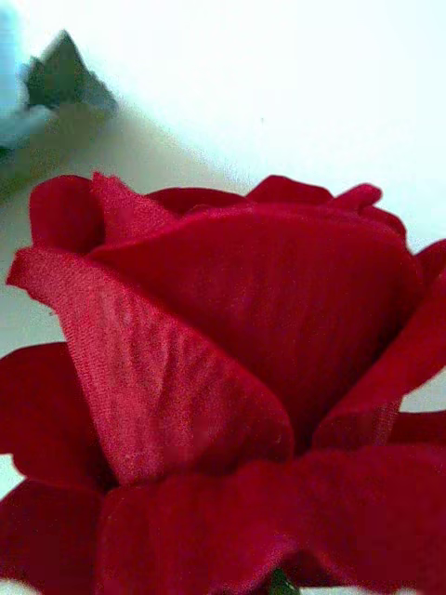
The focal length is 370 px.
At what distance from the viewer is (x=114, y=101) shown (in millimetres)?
119

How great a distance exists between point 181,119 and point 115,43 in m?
0.033

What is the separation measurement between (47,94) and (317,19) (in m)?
0.088

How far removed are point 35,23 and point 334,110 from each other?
4.03 inches

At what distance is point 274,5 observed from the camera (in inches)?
4.43

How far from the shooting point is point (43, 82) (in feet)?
0.382

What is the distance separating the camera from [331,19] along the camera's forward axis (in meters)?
0.111

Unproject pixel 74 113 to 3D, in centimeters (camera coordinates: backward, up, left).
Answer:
(-11.9, 6.1, 4.7)

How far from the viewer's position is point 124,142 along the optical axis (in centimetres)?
11.9

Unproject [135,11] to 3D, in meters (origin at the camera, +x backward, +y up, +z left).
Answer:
(-0.117, 0.093, 0.027)

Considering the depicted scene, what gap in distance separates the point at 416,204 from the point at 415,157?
14 millimetres

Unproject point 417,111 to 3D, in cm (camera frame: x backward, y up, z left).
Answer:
(-11.1, 5.8, -6.1)

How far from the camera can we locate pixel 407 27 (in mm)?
109

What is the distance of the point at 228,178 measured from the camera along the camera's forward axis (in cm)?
11.7

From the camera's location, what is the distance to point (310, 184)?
4.53 inches

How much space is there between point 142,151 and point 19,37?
5.7 centimetres

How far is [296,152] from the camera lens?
11.5 centimetres

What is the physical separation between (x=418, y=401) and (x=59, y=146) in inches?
5.65
